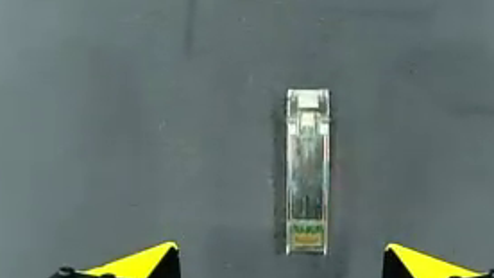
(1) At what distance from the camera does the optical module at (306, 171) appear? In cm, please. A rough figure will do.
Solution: 13 cm.
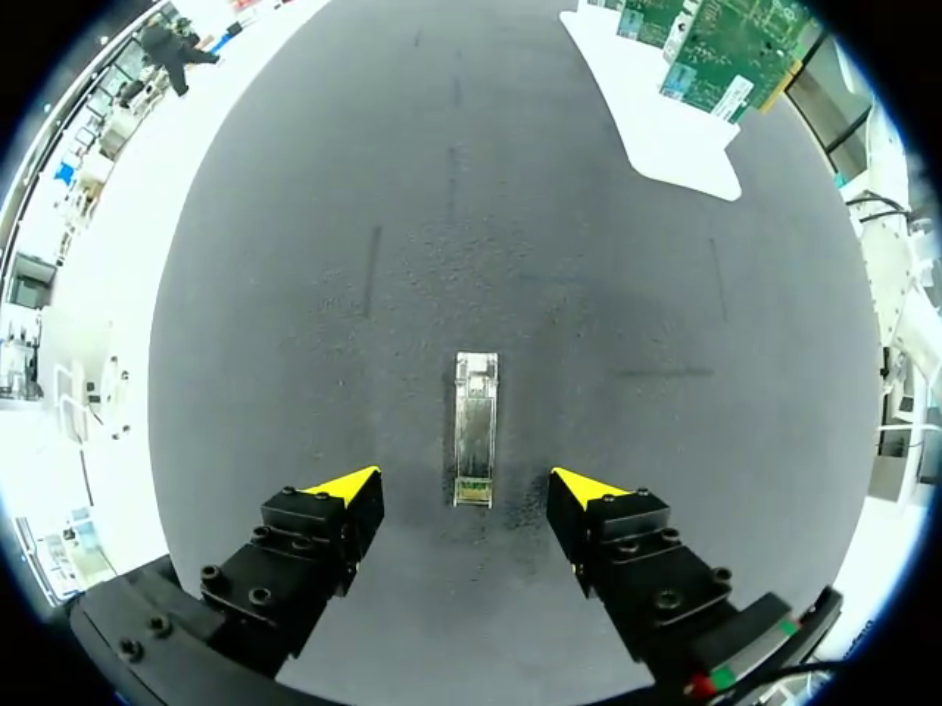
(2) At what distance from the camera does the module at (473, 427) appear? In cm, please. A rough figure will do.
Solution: 11 cm.
